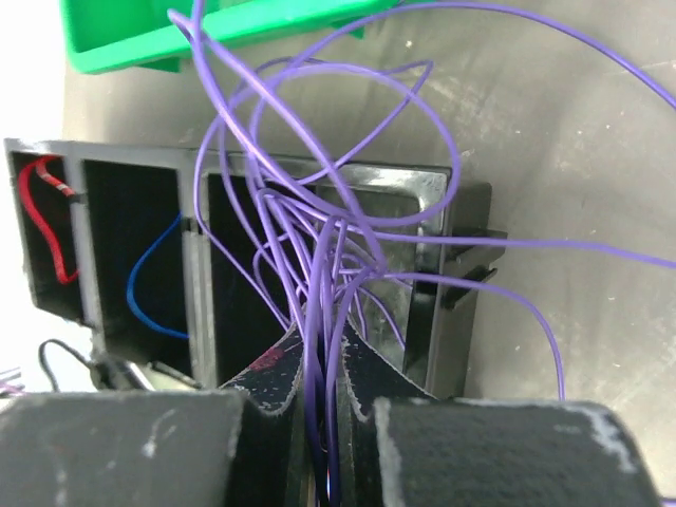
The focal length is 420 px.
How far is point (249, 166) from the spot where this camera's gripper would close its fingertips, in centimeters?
6.5

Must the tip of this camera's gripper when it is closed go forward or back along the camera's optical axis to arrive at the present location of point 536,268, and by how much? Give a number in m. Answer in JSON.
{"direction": "forward", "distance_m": 0.032}

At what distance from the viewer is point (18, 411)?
3.4cm

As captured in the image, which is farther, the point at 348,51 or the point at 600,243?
the point at 348,51

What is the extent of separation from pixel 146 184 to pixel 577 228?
25.9 centimetres

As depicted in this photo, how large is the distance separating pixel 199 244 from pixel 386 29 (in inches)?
5.37

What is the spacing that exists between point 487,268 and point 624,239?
5.2 cm

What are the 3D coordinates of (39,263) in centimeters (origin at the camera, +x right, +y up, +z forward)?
(-24.9, -0.5, 34.2)

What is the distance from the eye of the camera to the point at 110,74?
0.351m

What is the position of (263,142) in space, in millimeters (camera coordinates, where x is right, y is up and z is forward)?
(-47, 72, 259)

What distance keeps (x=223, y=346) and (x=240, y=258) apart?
0.045m

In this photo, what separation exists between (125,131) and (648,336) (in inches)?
15.24

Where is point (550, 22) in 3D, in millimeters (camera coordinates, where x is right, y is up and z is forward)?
(83, 91, 160)

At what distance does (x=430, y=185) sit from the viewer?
0.119m

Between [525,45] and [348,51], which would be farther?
[348,51]

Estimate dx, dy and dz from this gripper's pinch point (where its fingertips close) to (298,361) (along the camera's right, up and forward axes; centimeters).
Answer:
(-0.5, -0.3, -5.6)

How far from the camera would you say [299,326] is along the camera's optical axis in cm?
11.9

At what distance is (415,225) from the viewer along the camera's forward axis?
13.8cm

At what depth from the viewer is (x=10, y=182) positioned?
0.319m

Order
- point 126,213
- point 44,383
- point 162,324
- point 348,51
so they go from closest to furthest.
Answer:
1. point 348,51
2. point 126,213
3. point 162,324
4. point 44,383

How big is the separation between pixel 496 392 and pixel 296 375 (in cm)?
15.3

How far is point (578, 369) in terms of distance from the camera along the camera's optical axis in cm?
17.9

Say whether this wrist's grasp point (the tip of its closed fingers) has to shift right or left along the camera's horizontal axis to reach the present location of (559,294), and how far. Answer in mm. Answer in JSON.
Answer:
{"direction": "right", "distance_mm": 99}

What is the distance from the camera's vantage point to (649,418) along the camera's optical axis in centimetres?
16.7

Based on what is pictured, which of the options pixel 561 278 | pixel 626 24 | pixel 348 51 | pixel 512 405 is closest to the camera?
pixel 512 405

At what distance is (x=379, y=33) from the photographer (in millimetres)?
201
